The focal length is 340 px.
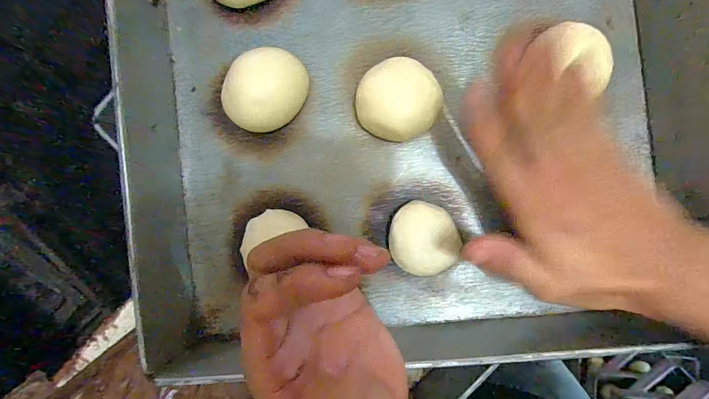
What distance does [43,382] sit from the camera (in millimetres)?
603

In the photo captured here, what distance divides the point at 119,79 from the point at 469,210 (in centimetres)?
28.2

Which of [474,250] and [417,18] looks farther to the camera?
[417,18]

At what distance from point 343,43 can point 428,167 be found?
0.128 meters

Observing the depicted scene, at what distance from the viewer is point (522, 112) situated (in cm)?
22.8

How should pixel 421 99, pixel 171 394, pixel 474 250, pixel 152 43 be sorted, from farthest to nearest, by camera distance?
pixel 171 394 → pixel 152 43 → pixel 421 99 → pixel 474 250

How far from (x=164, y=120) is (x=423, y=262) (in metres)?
0.243

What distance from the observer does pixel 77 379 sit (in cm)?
57.4

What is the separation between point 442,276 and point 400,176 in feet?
0.296

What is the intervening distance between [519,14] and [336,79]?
162 mm

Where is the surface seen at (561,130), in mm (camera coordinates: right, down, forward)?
(139, -46, 227)

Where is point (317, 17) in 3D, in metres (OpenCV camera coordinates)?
(-0.032, -0.155, 0.291)

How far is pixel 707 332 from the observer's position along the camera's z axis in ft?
0.620

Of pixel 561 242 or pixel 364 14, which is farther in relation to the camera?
pixel 364 14

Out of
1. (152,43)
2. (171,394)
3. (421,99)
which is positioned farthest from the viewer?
(171,394)

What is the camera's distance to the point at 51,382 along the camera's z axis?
61.3 centimetres

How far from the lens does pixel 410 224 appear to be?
26.6 cm

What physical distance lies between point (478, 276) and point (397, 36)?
21.4cm

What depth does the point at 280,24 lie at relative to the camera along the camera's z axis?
0.956ft

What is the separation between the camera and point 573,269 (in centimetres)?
21.3

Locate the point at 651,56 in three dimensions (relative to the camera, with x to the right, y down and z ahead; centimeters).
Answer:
(23.3, -11.2, 26.7)

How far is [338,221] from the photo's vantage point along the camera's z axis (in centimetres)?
28.9
